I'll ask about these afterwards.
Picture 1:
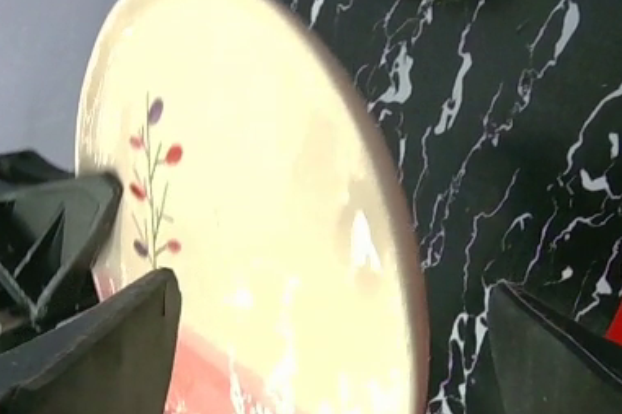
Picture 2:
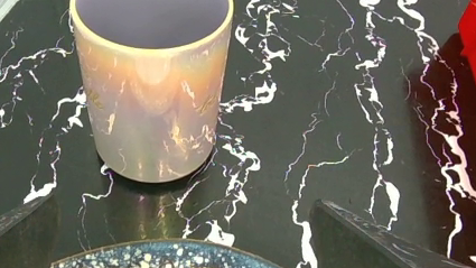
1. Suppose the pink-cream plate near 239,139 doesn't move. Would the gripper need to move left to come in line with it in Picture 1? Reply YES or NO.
YES
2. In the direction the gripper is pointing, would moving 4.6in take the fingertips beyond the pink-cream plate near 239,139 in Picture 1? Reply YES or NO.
YES
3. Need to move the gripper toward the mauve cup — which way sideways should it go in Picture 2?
left
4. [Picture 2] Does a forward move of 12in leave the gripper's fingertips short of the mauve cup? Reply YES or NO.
NO
